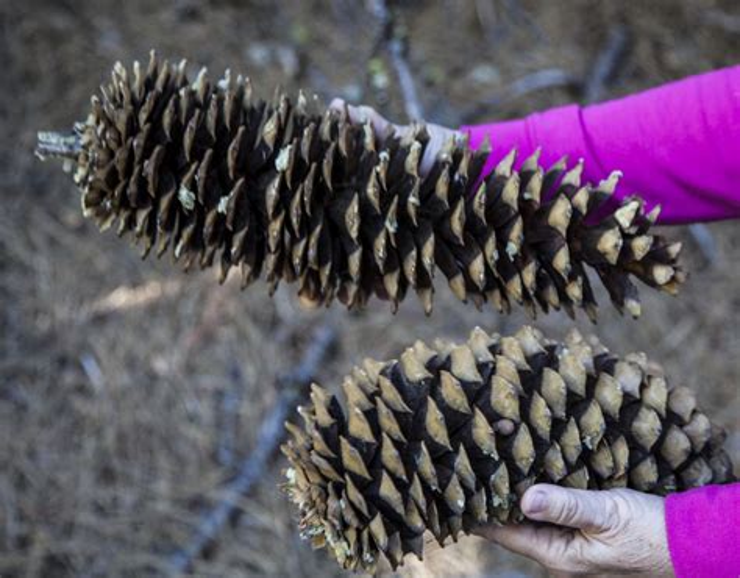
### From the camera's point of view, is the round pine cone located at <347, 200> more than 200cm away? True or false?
False.

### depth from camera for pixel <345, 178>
77.5cm.

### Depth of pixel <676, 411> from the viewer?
76.6cm.

